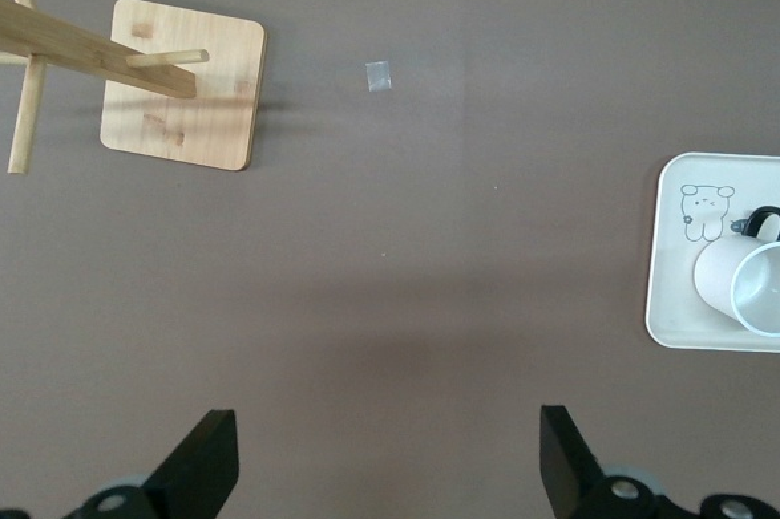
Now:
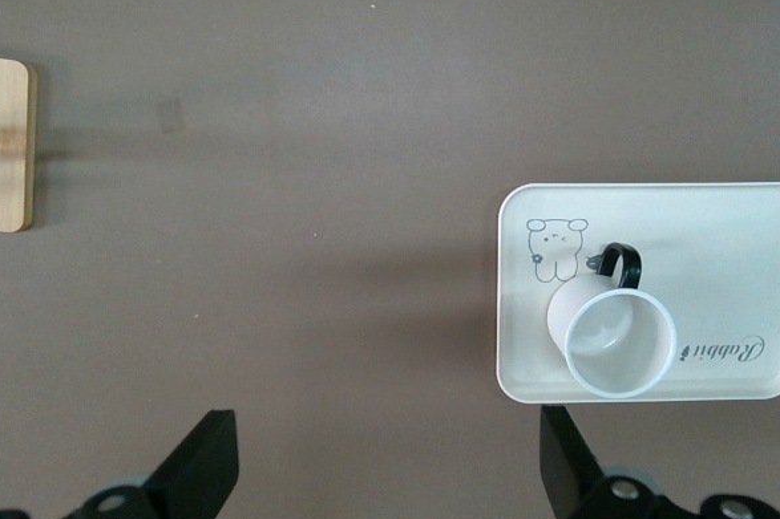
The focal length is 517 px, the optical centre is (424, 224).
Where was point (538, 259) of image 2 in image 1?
[689, 220]
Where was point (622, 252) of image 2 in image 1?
[778, 213]
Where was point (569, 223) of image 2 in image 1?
[718, 190]
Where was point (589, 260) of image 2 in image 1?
[733, 224]
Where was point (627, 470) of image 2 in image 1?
[754, 417]
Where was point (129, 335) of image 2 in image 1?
[322, 268]
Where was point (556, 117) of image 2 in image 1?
[714, 96]
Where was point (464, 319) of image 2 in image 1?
[619, 270]
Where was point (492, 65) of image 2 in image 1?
[662, 47]
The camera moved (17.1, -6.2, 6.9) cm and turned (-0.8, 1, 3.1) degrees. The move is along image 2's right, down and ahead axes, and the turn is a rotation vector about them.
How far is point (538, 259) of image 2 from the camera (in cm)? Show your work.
Match in image 1: (689, 220)
Lens distortion: small
Without the rotation = (689, 220) rotated by (0.8, -1, -3.1) degrees = (677, 199)
Disparity in x = 677 - 538 = 139 px
Pixels from centre = 677 - 424 = 253 px
Depth = (focal length * move right - pixels from centre * move ahead) / disparity = (517 * 17.1 - 253 * 6.9) / 139 = (8840.7 - 1745.7) / 139 = 7095 / 139 = 51.0 cm
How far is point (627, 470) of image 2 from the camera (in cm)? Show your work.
Match in image 1: (754, 417)
Lens distortion: small
Without the rotation = (754, 417) rotated by (0.8, -1, -3.1) degrees = (749, 389)
Disparity in x = 749 - 627 = 122 px
Pixels from centre = 749 - 424 = 325 px
Depth = (focal length * move right - pixels from centre * move ahead) / disparity = (517 * 17.1 - 325 * 6.9) / 122 = (8840.7 - 2242.5) / 122 = 6598.2 / 122 = 54.1 cm
